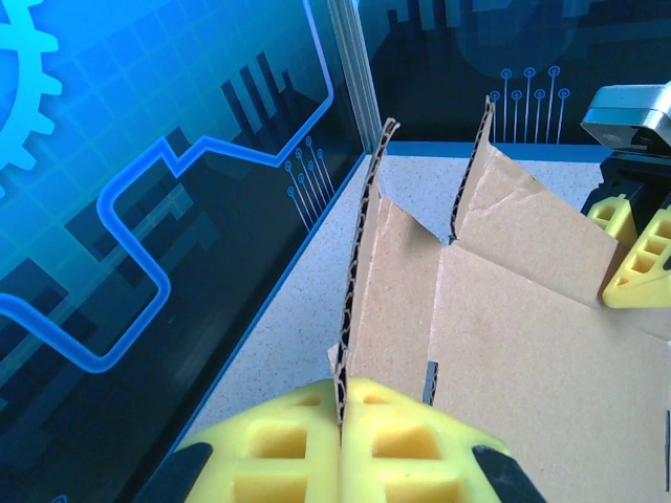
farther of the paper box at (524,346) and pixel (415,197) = Pixel (415,197).
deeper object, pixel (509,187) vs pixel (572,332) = Pixel (572,332).
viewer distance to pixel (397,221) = 0.140 metres.
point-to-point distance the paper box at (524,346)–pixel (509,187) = 0.080 metres.
